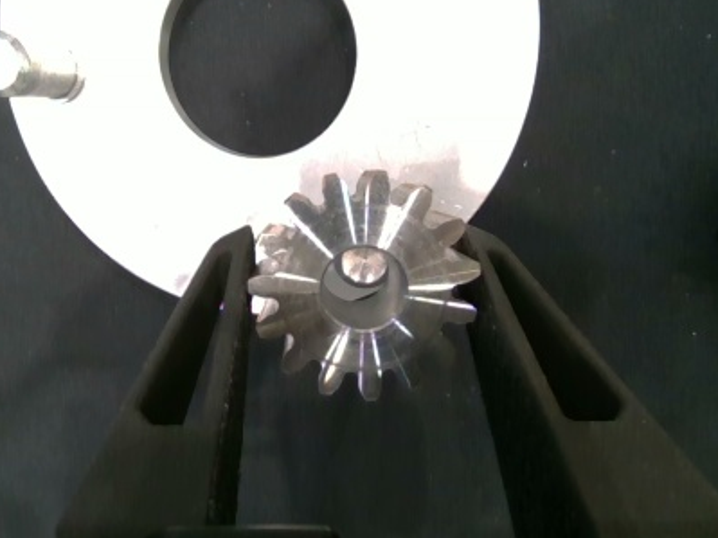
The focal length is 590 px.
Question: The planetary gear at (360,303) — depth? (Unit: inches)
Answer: ~4.0 in

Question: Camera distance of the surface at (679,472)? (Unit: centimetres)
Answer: ~7.2 cm

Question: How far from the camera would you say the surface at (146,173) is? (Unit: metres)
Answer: ~0.156 m

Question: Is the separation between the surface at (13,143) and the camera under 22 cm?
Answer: yes

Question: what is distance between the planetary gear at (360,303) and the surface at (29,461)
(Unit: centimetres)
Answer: ~15.3 cm

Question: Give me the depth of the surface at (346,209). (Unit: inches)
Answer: ~4.0 in

